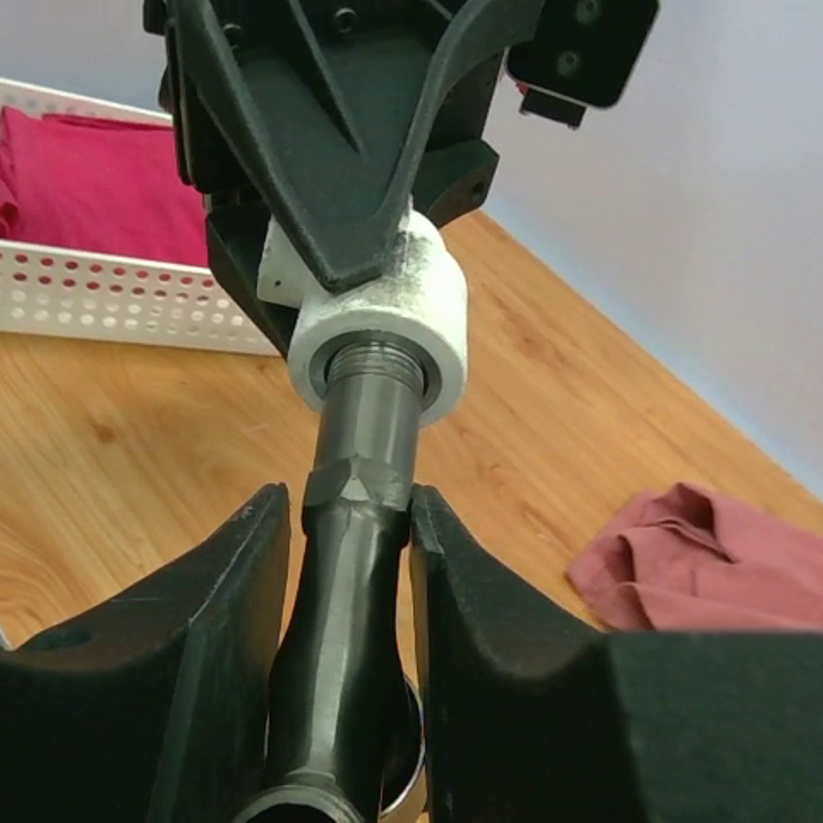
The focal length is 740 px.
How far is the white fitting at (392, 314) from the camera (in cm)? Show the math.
Actual span ~ 3.3 cm
Edges: (304, 301), (465, 326)
Apparent span = sqrt((465 - 304)**2 + (326 - 301)**2) = 163 px
Depth = focal length * actual span / apparent span = 740 * 3.3 / 163 = 15.0 cm
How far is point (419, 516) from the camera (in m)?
0.122
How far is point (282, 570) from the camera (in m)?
0.125
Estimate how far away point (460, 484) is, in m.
0.575
